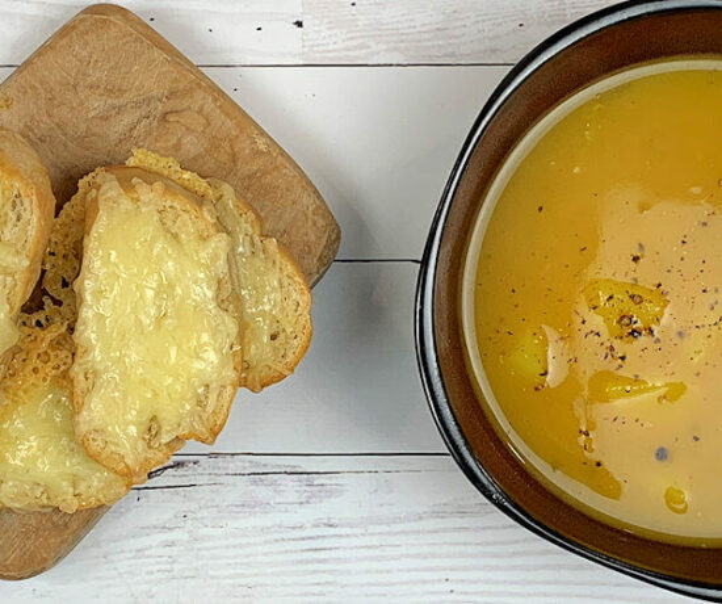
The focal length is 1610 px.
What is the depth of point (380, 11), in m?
0.580
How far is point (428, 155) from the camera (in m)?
0.583
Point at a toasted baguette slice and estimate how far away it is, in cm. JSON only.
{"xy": [150, 322], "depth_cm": 52.7}
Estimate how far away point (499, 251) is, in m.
0.528
